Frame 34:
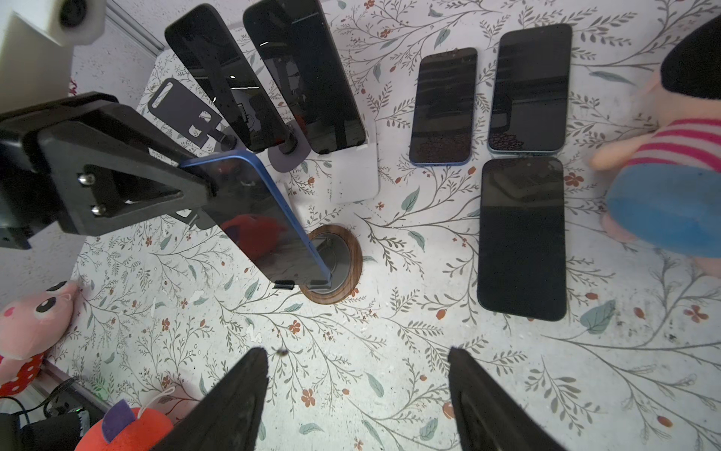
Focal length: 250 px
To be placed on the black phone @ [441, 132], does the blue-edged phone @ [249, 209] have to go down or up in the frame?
Up
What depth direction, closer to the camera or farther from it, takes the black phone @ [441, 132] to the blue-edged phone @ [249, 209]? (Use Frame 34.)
Closer
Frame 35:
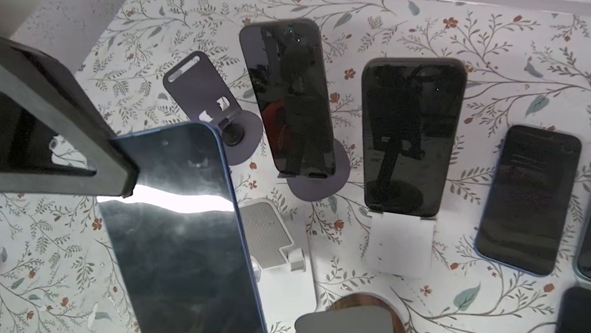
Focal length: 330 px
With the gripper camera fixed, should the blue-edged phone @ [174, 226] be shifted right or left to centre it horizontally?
Right
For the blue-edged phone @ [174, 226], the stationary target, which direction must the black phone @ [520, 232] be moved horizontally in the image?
Left
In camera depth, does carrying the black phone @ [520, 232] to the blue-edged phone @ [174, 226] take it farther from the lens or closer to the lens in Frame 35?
Closer
